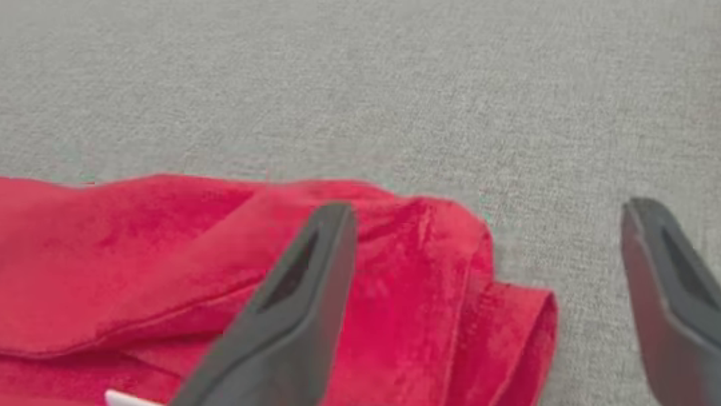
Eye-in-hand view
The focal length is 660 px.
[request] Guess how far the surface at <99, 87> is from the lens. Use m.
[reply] Maybe 0.357 meters.
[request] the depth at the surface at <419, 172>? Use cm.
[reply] Depth: 23.9 centimeters.
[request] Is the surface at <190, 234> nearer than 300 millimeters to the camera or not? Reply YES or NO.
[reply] YES.
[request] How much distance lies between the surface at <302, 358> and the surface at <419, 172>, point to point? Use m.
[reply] About 0.158 meters.
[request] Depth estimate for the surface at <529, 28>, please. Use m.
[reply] Estimated at 0.293 meters.
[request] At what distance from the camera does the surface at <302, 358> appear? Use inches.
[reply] Around 3.4 inches.
